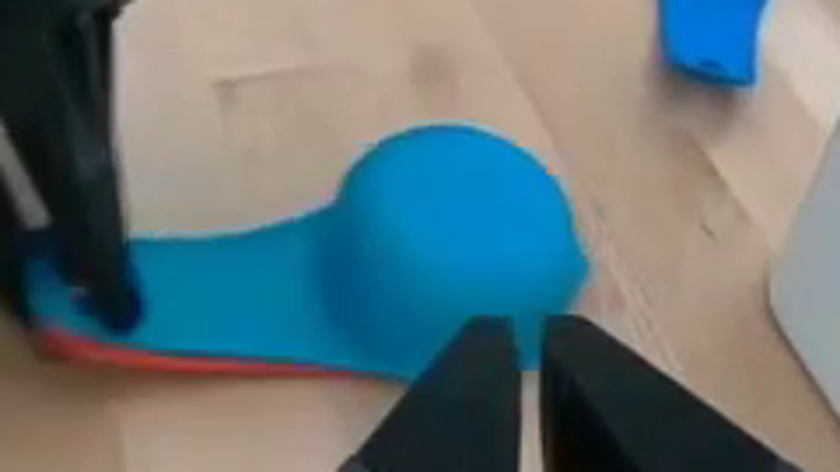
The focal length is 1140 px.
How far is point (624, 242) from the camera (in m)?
0.314
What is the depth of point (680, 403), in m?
0.084
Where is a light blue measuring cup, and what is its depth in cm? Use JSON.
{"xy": [460, 218], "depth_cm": 26.3}
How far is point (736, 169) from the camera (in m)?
0.342
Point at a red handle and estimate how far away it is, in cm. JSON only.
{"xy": [204, 361], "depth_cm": 26.1}
